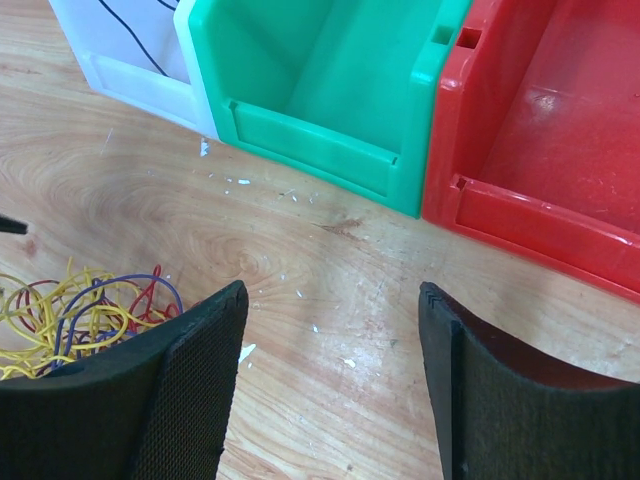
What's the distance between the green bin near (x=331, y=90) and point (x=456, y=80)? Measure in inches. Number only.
4.7
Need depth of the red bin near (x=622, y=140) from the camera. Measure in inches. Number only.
7.1
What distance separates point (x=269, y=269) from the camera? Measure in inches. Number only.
9.9
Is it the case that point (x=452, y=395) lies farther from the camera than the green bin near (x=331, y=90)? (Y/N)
N
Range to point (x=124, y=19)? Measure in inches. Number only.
11.1
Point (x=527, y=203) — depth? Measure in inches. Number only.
6.1
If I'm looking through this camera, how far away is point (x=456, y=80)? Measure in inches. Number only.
5.4
